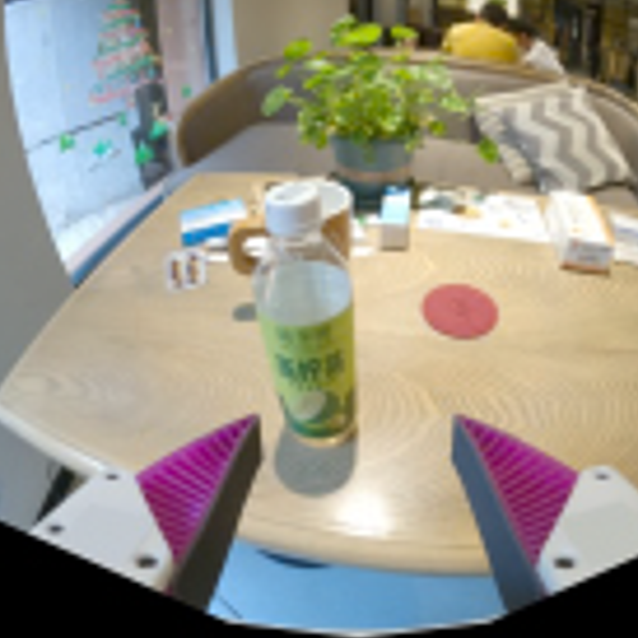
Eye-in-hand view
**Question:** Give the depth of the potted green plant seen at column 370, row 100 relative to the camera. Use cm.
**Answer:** The z-distance from the camera to the potted green plant seen at column 370, row 100 is 51 centimeters.

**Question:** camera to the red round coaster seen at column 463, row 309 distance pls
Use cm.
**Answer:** In this image, the depth of the red round coaster seen at column 463, row 309 is roughly 45 centimeters.

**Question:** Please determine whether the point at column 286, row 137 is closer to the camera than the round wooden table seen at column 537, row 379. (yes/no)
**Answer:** No.

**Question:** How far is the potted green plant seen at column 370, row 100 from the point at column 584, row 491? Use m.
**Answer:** In the real scene, the potted green plant seen at column 370, row 100 and the point at column 584, row 491 are separated by 0.56 meters, point to point.

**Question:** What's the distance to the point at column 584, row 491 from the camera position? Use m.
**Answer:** In this image, the depth of the point at column 584, row 491 is roughly 0.08 meters.

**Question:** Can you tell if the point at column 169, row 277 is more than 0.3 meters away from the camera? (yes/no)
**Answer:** Yes.

